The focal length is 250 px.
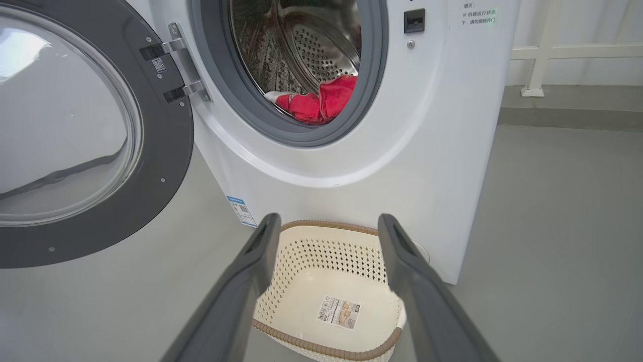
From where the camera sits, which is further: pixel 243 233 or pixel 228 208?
pixel 228 208

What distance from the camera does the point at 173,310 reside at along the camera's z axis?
607 millimetres

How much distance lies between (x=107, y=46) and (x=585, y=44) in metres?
1.42

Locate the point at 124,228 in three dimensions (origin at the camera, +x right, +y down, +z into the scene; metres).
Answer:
(-0.371, 0.052, 0.457)

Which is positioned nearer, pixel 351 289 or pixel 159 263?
pixel 351 289

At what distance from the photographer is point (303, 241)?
0.56 m

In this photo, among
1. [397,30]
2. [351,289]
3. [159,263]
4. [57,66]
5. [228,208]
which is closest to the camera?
[397,30]

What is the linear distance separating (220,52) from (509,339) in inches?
28.69

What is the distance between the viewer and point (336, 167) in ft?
1.49

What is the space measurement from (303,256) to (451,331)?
1.778 feet

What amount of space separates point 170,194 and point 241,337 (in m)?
0.52

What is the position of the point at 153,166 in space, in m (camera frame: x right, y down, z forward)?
(-0.315, -0.064, 0.457)

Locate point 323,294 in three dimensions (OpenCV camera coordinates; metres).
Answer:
(0.003, 0.211, 0.554)

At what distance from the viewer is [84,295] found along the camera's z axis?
2.321ft

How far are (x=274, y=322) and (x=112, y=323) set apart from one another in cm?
45.1

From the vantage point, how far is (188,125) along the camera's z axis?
0.48 meters

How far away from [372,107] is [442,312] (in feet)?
1.09

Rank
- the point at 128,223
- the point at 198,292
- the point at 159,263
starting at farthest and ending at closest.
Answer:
the point at 159,263, the point at 198,292, the point at 128,223

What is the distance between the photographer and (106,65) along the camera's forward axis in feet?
1.20

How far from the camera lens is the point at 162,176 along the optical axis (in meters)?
0.47

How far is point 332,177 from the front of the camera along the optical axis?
47.0cm

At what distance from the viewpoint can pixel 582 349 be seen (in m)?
0.38

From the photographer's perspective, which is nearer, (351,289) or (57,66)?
(57,66)
